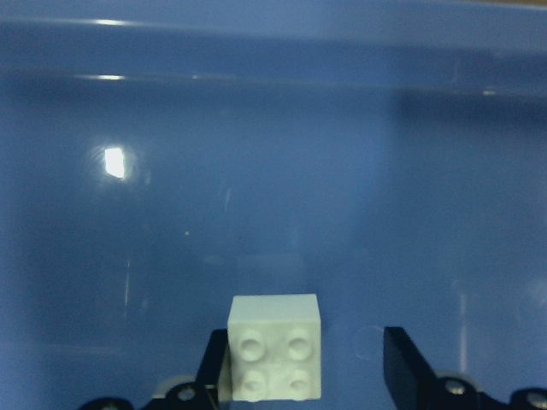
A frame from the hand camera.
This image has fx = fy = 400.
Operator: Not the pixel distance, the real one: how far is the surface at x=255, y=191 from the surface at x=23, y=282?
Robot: about 100mm
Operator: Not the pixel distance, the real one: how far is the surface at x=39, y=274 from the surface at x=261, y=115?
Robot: about 108mm
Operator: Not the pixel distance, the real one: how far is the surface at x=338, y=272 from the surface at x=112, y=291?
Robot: about 92mm
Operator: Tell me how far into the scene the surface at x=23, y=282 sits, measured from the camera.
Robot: about 158mm
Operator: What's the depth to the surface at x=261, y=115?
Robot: about 149mm
